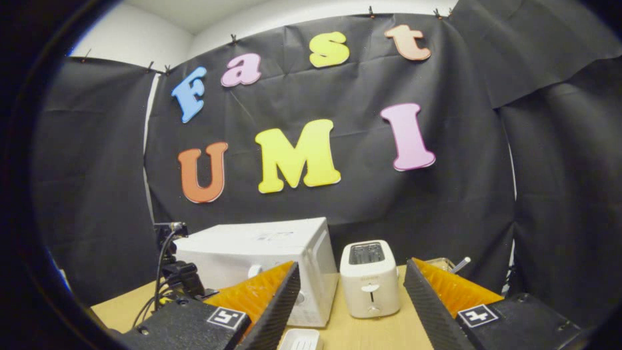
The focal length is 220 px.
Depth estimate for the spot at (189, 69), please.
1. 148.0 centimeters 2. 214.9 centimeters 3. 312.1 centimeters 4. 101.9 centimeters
4
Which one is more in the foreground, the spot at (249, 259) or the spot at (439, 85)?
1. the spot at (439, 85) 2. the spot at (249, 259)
2
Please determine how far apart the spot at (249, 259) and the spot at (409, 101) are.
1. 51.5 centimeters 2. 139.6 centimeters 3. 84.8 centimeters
3
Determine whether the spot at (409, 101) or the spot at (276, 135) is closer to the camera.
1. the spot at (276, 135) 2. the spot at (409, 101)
2
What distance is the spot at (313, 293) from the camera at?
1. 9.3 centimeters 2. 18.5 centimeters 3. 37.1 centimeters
3
